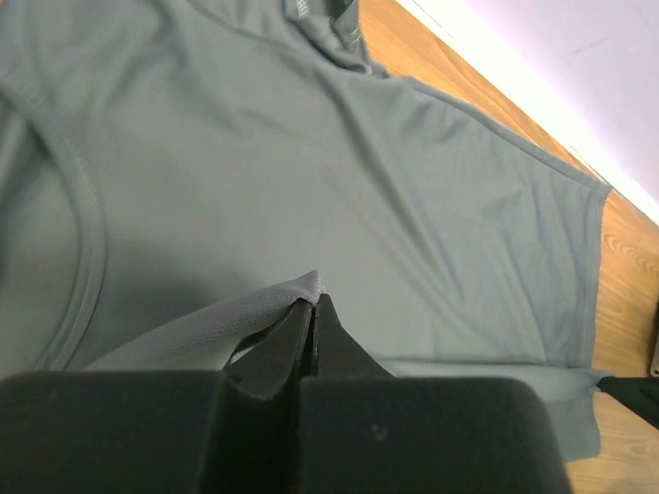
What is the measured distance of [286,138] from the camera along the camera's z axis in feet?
0.898

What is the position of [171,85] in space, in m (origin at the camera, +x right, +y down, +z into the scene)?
(-0.095, -0.098, 0.236)

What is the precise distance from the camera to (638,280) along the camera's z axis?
0.534 metres

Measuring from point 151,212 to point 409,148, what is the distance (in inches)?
8.03

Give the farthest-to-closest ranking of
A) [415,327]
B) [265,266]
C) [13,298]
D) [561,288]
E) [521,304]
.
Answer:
[561,288] → [521,304] → [415,327] → [265,266] → [13,298]

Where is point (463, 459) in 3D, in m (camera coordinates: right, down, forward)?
(0.009, 0.015, 0.029)

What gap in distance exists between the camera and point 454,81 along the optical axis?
360 millimetres

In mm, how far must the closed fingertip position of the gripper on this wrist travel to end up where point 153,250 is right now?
126

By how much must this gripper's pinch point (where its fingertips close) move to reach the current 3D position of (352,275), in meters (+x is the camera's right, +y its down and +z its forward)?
(0.022, -0.001, 0.150)

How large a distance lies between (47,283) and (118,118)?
0.314 feet

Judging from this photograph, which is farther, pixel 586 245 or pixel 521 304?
pixel 586 245

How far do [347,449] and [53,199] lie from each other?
23.2 centimetres

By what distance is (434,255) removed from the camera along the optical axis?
341 mm

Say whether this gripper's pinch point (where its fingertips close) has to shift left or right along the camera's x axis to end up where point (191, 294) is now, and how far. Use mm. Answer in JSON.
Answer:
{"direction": "left", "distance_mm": 78}

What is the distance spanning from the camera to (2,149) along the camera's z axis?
0.641 feet

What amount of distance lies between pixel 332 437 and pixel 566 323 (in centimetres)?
49.5

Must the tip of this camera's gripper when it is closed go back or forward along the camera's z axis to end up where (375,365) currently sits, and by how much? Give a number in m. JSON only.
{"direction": "back", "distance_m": 0.066}

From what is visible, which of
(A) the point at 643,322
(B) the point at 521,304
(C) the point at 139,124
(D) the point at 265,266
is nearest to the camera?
(C) the point at 139,124

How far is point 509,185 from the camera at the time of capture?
0.396 metres

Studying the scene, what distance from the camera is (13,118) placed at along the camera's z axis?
0.198m

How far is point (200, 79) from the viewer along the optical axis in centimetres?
24.5

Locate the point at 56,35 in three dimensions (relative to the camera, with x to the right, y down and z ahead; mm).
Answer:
(-144, -113, 207)

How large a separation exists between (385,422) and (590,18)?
41.9 centimetres

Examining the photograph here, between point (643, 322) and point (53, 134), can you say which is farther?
point (643, 322)

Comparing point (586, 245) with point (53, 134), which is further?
point (586, 245)

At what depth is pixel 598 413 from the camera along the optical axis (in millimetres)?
479

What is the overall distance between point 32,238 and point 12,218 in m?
0.012
